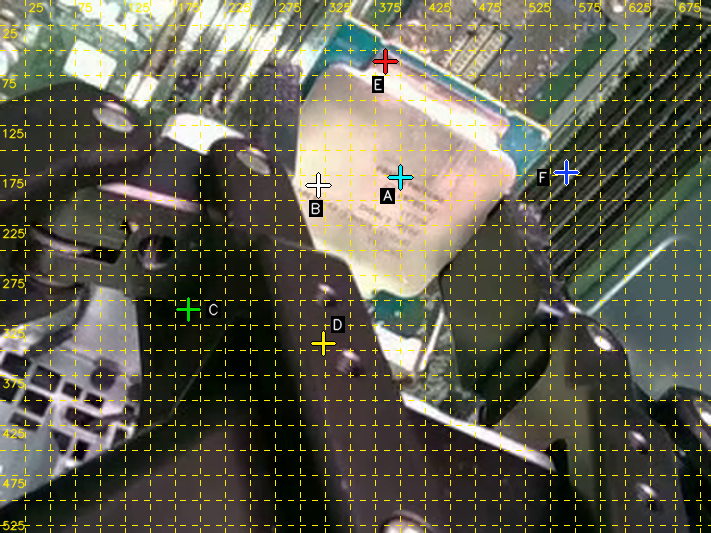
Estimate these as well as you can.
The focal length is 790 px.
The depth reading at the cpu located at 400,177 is 14.6 cm.
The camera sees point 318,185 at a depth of 14.6 cm.
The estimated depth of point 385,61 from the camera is 13.7 cm.
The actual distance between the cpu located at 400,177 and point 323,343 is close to 7.2 cm.
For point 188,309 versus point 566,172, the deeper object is point 566,172.
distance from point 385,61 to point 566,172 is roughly 13.1 cm
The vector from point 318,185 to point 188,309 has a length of 4.5 cm.
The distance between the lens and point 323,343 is 7.9 cm.
